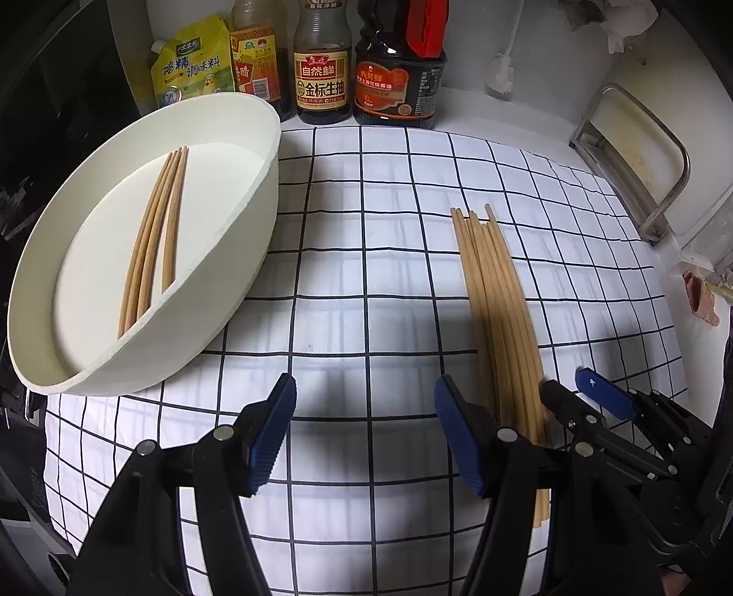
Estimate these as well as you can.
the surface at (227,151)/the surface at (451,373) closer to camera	the surface at (451,373)
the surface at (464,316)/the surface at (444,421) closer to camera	the surface at (444,421)
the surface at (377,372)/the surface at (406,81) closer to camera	the surface at (377,372)
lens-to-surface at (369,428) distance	5.9in
